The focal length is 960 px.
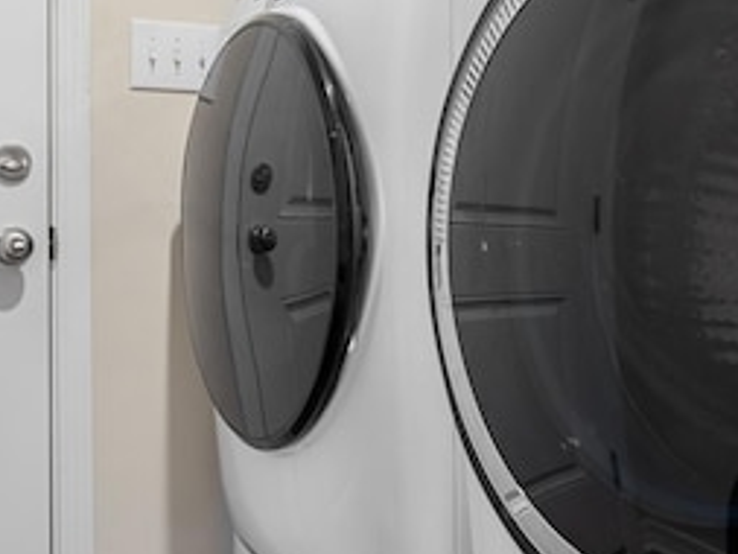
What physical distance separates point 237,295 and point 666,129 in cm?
70

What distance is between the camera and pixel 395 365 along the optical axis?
96 cm

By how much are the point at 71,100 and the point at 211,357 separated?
1.60ft

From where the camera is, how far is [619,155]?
63 centimetres

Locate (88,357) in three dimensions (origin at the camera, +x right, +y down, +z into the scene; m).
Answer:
(-0.44, 0.12, 1.50)

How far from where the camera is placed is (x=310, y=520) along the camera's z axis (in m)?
1.13

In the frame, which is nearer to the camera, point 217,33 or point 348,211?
point 348,211

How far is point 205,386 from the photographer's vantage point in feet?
4.76

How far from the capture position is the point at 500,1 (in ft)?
2.39

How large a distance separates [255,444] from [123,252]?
1.55 feet

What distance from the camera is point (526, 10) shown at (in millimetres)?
701

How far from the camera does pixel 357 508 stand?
3.38 ft

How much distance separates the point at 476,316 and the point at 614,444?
16 centimetres

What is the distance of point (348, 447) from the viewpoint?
1.04 meters

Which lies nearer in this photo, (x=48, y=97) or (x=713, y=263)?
(x=713, y=263)

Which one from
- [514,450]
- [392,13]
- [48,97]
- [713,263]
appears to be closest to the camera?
[713,263]

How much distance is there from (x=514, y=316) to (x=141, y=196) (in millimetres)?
958

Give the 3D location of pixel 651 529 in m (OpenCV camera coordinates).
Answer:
(0.18, 0.16, 0.61)

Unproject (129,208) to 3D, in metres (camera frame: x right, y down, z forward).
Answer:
(-0.39, -0.11, 1.53)

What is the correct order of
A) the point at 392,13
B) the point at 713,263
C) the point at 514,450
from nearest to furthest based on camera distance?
the point at 713,263
the point at 514,450
the point at 392,13

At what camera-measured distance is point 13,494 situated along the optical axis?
148 centimetres

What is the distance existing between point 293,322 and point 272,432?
0.16 metres

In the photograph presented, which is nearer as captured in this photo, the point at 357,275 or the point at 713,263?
the point at 713,263
